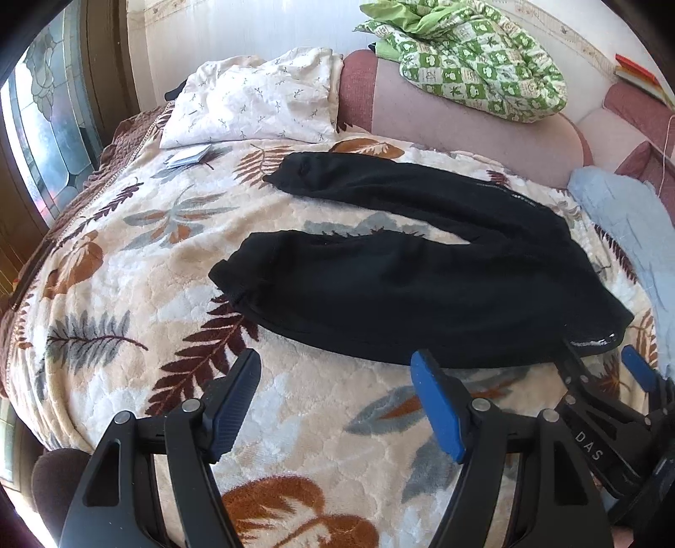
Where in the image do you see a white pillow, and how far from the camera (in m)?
[253, 106], 0.412 m

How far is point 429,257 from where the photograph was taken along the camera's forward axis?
0.256 metres

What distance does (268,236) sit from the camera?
245 millimetres

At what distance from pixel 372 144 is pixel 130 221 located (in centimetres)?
45.9

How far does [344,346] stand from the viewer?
184 mm

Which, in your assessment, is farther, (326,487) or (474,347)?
(474,347)

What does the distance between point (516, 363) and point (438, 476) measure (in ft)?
0.377

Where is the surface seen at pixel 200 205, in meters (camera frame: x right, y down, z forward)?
(-0.186, -0.107, 0.310)

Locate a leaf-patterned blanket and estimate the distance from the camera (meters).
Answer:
(139, 270), 0.217 meters

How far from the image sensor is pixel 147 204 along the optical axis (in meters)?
0.310

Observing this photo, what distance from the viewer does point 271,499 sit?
126 mm

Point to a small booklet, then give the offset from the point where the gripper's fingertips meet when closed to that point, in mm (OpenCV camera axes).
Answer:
[188,156], offset (-275, -271, 254)

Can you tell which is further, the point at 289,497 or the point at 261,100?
the point at 261,100

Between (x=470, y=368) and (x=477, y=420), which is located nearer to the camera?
(x=477, y=420)

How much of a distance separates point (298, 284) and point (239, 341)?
7.2cm

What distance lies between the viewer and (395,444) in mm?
156

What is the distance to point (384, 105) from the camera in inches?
18.77

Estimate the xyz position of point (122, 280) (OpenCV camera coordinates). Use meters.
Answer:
(-0.237, -0.003, 0.217)

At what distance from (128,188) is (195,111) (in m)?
0.223

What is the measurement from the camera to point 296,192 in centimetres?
32.3
